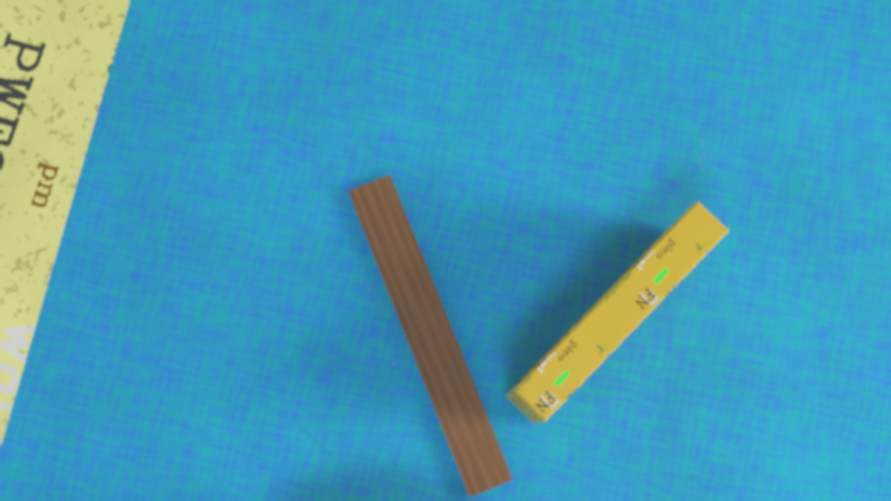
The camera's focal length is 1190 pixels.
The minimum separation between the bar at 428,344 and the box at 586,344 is 0.01 meters.
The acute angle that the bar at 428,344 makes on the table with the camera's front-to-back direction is 20 degrees.
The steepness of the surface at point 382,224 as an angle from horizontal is 0 degrees.
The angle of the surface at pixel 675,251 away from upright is 90 degrees.
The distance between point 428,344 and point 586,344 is 0.08 meters.
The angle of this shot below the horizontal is 81 degrees.
